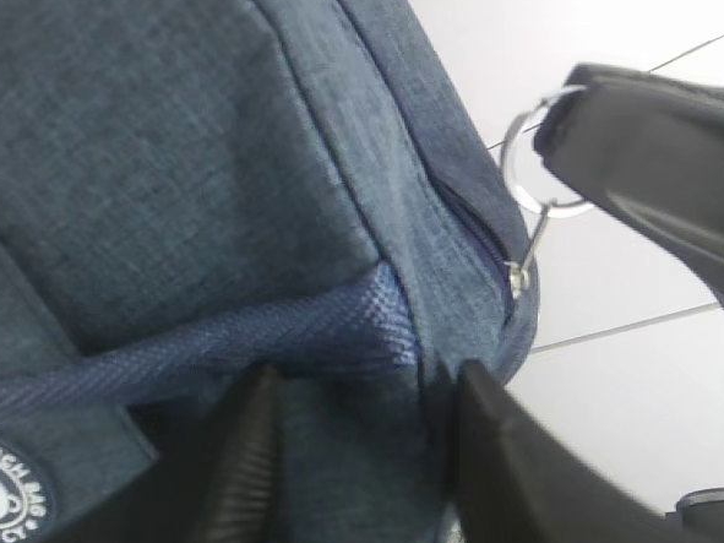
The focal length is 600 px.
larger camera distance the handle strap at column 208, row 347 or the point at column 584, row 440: the point at column 584, row 440
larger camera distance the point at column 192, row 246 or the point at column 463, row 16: the point at column 463, row 16
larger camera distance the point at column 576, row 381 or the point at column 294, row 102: the point at column 576, row 381
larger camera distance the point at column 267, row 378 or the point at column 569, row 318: the point at column 569, row 318
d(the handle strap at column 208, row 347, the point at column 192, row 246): 1.9cm
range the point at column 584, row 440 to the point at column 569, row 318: 26.4cm
